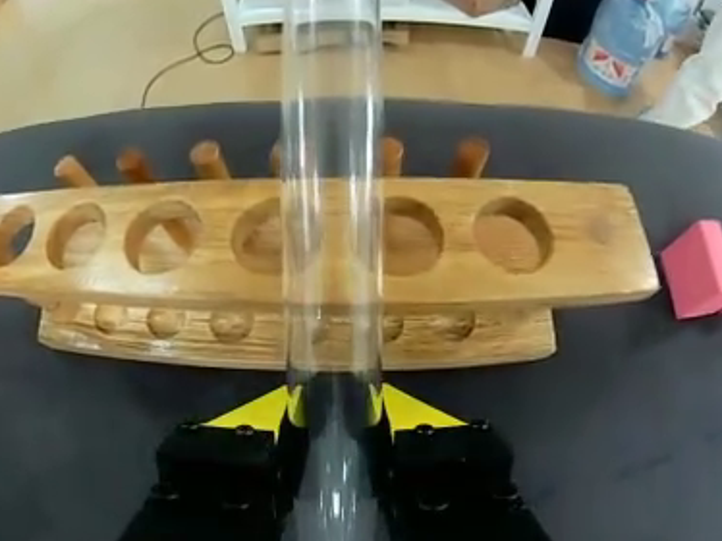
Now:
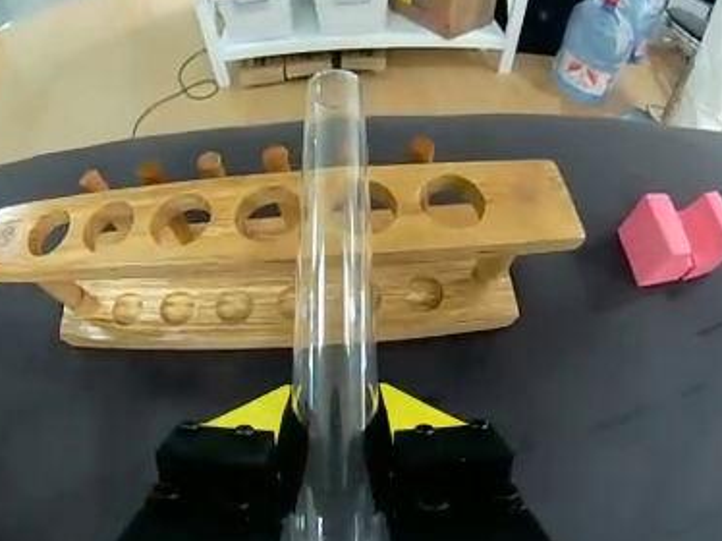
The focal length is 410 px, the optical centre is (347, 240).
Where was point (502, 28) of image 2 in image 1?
[530, 10]
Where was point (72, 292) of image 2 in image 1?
[47, 297]
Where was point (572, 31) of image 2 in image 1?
[600, 20]
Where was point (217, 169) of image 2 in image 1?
[214, 164]
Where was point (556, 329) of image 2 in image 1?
[591, 363]
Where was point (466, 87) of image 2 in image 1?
[489, 69]
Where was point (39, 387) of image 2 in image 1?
[19, 389]
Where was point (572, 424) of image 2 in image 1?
[596, 468]
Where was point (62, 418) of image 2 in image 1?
[42, 426]
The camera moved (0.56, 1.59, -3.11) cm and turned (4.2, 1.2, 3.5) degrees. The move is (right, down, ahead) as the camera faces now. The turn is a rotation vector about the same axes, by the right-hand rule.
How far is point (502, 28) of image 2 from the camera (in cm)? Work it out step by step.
Match in image 1: (530, 10)
Lens distortion: too large to triangulate
Estimated depth ≈ 142.0 cm
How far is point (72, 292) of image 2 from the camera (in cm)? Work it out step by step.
Match in image 1: (47, 297)
Lens distortion: too large to triangulate
Estimated depth ≈ 16.6 cm
